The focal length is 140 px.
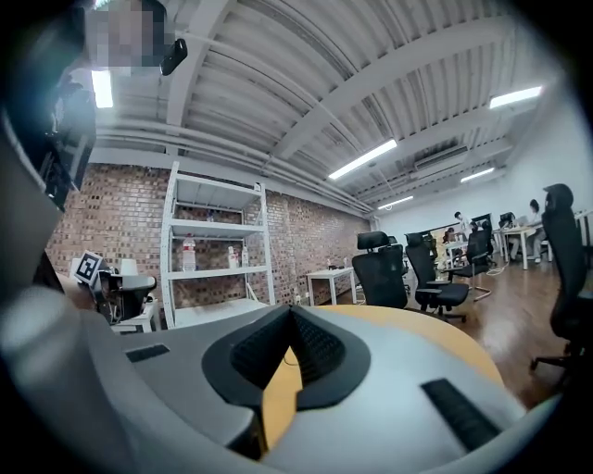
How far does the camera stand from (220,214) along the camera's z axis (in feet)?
5.760

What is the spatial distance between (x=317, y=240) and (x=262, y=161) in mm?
1833

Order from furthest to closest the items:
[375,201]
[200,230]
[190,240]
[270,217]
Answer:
1. [375,201]
2. [270,217]
3. [200,230]
4. [190,240]

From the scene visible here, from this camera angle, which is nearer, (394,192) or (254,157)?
(254,157)

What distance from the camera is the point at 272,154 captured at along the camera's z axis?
6.973 ft

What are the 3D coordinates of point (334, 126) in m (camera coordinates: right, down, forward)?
(0.589, -1.689, 1.805)

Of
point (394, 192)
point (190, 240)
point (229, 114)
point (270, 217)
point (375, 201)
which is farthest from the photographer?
point (375, 201)

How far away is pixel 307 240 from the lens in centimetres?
273.4

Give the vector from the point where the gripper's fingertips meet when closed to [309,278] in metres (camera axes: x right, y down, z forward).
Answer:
(0.246, 0.720, 2.366)

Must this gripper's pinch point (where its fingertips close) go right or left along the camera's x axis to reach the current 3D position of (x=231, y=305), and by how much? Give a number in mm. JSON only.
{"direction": "left", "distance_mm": 708}

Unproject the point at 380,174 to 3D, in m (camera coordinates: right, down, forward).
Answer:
(2.178, -1.579, 3.132)

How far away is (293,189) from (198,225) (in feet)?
6.844

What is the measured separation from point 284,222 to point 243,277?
1162mm

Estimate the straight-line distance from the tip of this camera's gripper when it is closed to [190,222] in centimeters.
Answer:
121.0

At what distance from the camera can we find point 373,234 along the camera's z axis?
1.249 metres

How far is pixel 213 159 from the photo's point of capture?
1801 mm

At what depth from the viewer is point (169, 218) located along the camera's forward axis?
85.3 centimetres

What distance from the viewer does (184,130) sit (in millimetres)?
1096

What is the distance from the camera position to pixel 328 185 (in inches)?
111.69

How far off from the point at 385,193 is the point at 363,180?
105.7 cm

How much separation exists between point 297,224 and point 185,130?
2.222 m

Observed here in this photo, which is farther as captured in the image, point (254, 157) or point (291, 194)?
point (291, 194)

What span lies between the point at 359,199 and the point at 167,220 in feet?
15.117

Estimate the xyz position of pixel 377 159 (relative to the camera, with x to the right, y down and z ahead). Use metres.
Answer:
(1.607, -1.497, 2.335)

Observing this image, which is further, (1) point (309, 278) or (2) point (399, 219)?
(2) point (399, 219)

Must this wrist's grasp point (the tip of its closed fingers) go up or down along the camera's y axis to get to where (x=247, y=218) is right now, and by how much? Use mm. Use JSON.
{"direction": "up", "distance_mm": 316}

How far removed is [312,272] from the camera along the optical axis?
2639 millimetres
